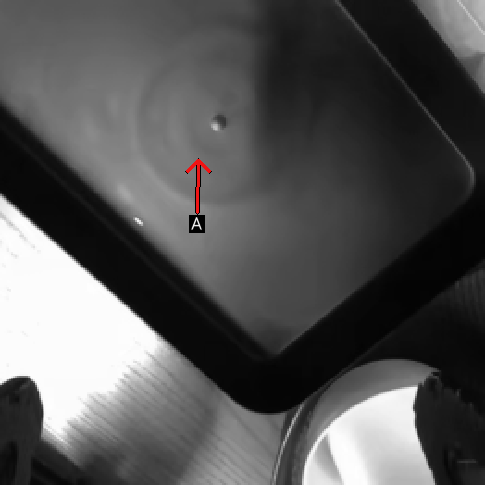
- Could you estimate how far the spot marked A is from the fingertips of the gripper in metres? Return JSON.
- {"value_m": 0.164}
